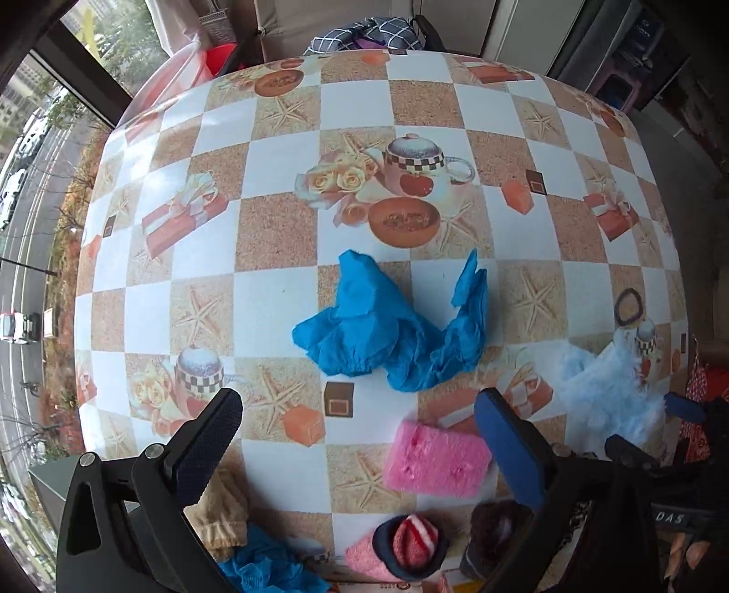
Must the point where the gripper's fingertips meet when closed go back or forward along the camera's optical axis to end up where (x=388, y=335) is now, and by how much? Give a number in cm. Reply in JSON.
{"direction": "forward", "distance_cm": 2.4}

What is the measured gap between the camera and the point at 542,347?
17.9 cm

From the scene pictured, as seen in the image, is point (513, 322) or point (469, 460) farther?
point (513, 322)

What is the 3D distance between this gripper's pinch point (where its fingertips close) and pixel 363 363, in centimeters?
2.7

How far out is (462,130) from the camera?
200mm

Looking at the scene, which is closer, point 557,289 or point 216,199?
point 557,289

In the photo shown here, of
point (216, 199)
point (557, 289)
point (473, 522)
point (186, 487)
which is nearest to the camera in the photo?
point (186, 487)

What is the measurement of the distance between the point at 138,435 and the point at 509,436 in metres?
0.296

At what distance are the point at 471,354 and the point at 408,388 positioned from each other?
0.044m

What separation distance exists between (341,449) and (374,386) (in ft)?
0.170

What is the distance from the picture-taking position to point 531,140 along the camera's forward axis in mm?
196

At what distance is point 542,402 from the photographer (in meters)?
0.175

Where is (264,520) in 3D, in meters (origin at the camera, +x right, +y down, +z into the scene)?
(-0.078, 0.173, 0.175)

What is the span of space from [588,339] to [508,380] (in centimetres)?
9.0

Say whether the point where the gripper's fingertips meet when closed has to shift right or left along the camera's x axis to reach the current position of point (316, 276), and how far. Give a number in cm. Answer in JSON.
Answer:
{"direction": "left", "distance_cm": 2.9}

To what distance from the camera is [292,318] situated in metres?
0.192

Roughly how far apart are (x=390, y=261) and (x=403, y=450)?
0.127m

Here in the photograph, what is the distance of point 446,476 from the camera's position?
0.506 ft

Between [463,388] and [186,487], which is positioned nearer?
[186,487]

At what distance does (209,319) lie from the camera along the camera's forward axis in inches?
7.70

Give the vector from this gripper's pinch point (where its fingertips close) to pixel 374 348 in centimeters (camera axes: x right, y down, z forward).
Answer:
(1.0, -1.4, 2.4)

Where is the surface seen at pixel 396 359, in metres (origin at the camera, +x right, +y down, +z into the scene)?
(0.023, 0.028, 0.161)

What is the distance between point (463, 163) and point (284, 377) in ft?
0.719

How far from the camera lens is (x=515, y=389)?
17.8cm

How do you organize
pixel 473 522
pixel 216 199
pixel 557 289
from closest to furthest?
pixel 473 522, pixel 557 289, pixel 216 199

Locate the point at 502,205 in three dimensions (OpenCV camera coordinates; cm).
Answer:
(11.7, -8.5, 19.2)

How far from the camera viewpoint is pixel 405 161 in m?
0.200
